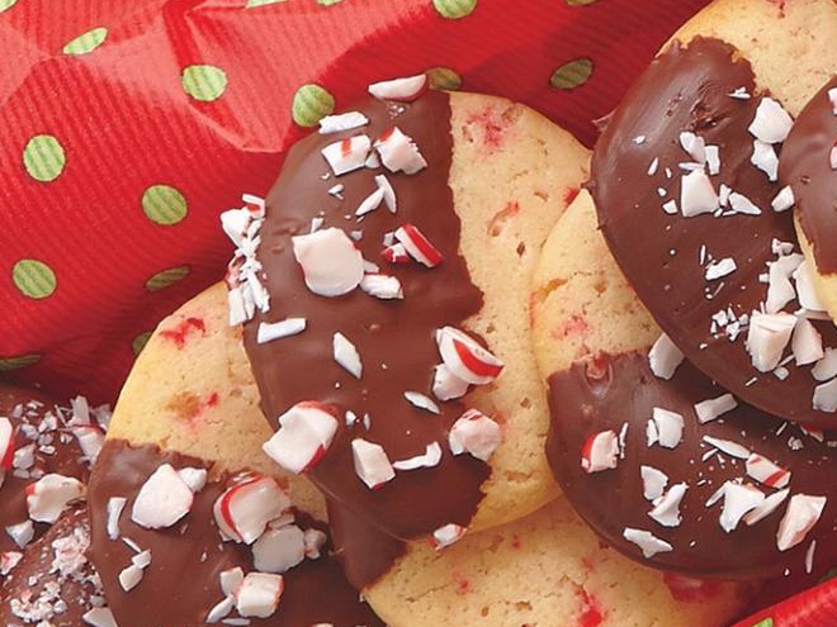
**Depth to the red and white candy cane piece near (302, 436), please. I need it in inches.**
11.2 in

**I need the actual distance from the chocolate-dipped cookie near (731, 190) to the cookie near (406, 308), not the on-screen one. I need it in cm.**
4.6 cm

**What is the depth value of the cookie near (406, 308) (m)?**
0.295 m

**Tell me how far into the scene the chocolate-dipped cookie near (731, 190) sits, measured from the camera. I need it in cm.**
29.0 cm

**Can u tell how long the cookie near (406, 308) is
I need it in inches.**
2.4 in

